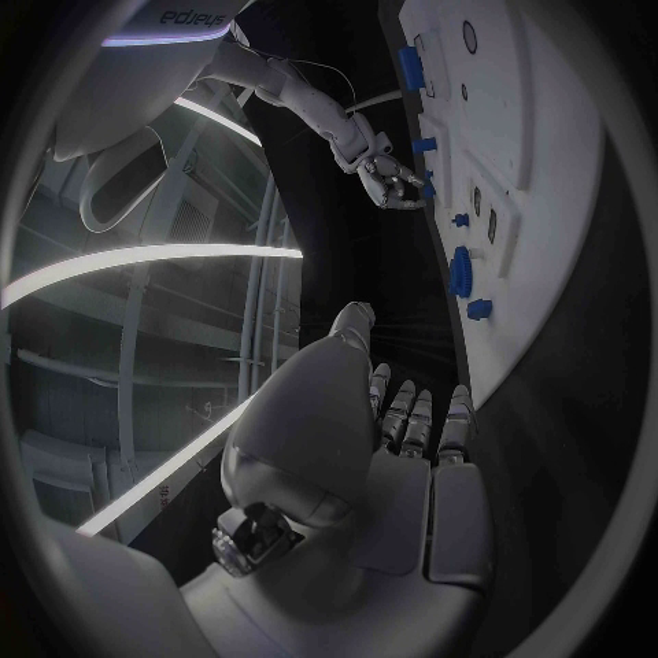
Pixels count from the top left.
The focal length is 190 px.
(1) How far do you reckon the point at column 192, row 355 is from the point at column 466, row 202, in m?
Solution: Estimated: 2.35 metres.
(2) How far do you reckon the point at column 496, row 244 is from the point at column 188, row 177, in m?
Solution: Estimated: 3.01 metres.
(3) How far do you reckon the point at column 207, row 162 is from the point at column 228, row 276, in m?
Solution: Estimated: 1.40 metres.
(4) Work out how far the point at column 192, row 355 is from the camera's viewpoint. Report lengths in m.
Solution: 1.74 metres, roughly.
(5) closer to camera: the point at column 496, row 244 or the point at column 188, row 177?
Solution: The point at column 496, row 244 is the nearer one.
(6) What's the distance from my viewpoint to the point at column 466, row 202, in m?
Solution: Somewhere near 0.13 metres.
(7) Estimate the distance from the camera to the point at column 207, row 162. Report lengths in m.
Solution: 1.86 metres.
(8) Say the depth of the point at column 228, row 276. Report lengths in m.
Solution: Estimated at 2.11 metres.
